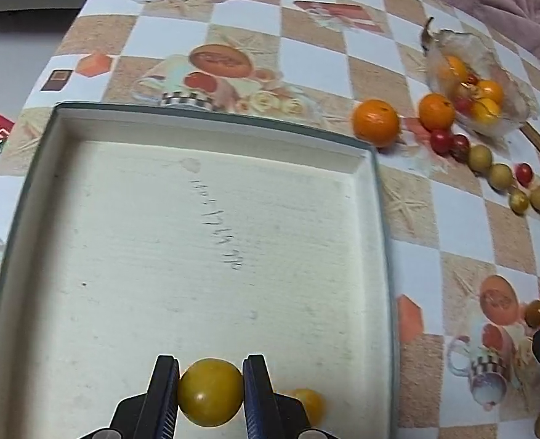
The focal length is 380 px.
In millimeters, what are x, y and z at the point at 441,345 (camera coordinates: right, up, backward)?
(123, -83, -237)

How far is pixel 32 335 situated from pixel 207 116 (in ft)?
0.54

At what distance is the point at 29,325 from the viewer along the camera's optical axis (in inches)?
6.81

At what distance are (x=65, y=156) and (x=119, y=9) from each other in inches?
7.21

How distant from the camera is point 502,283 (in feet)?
0.91

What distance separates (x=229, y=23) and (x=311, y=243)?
8.93 inches

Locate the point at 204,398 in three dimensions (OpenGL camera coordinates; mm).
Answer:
(-18, -53, -102)

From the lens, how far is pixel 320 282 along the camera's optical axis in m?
0.23

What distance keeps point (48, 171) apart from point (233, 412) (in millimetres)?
183

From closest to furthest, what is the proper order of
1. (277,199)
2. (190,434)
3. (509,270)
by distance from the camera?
1. (190,434)
2. (277,199)
3. (509,270)

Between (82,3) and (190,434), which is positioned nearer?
(190,434)

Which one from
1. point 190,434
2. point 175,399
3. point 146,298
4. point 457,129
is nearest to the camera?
point 175,399

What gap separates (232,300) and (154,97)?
0.16 meters

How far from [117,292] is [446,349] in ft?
0.72

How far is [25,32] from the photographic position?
0.97 m

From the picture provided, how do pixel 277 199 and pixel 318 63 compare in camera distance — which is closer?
pixel 277 199

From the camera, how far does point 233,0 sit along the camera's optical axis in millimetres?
348

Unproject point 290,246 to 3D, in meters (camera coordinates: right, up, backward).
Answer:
(0.013, -0.017, -0.234)

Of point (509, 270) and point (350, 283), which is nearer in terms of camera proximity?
point (350, 283)

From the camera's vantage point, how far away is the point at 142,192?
0.23 meters

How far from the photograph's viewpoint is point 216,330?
0.654 feet

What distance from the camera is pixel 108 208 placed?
0.21 m

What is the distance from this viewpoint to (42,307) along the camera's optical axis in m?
0.18
